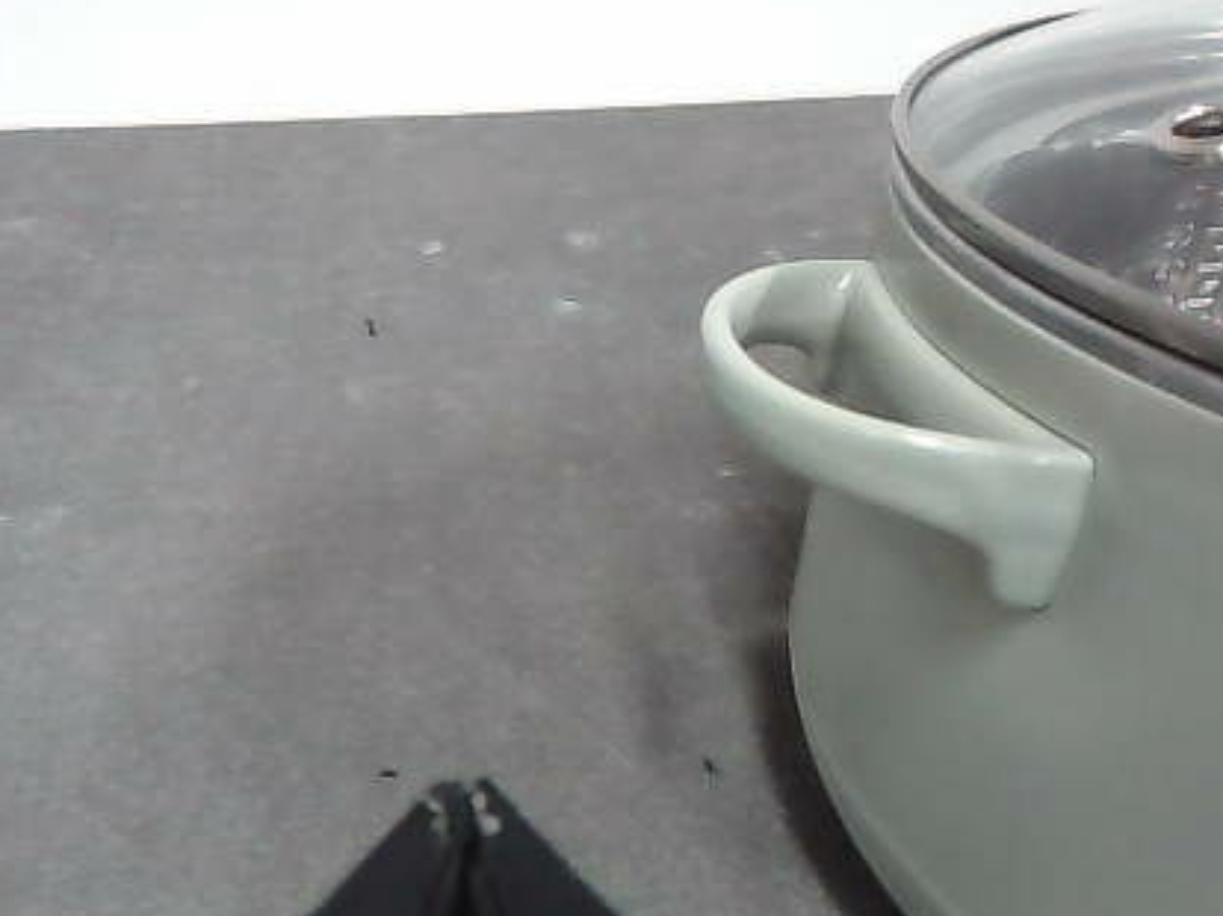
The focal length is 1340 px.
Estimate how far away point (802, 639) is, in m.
0.27
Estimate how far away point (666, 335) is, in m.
0.49
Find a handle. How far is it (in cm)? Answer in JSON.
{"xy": [988, 477], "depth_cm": 17.8}
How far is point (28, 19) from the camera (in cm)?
70.6
